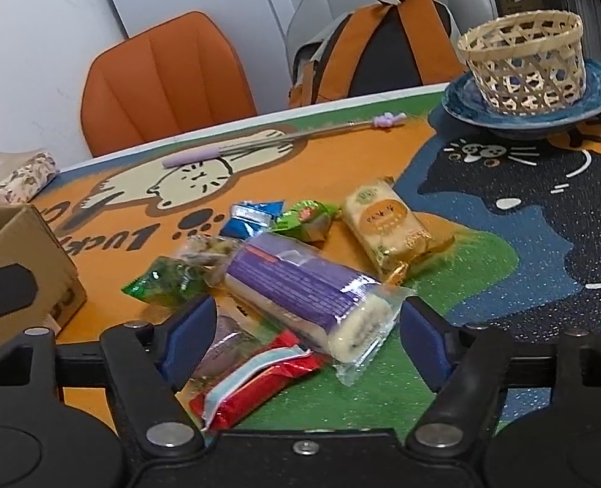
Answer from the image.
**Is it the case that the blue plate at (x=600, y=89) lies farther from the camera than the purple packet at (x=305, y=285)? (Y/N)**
Y

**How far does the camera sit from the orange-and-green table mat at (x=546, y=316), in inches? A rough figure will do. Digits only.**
8

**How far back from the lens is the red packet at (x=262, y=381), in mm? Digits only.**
225

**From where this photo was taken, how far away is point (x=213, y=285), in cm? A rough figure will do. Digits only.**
31

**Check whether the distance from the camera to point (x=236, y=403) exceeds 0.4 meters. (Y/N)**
N

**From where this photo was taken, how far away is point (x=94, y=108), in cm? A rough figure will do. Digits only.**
112

